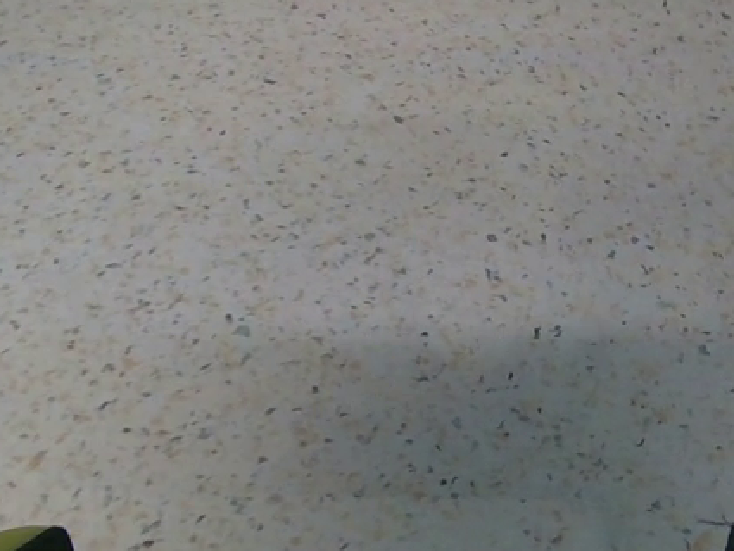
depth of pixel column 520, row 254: 9 inches
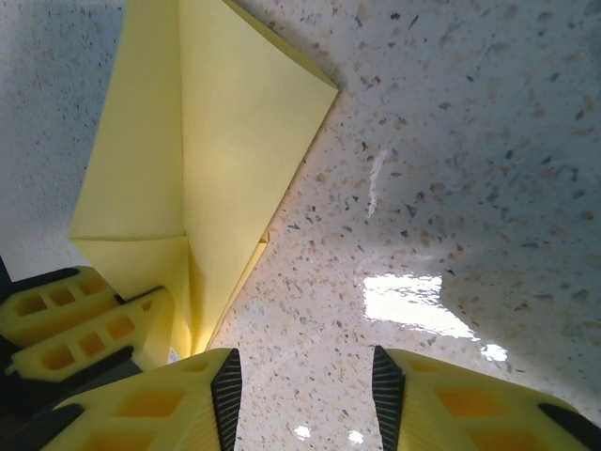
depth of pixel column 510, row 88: 3 inches
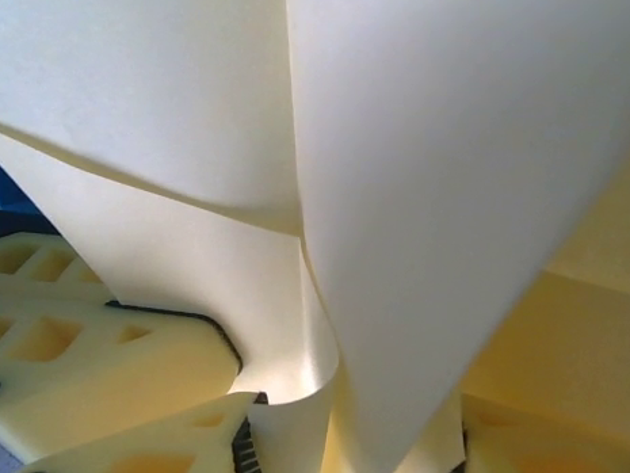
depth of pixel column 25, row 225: 5 inches
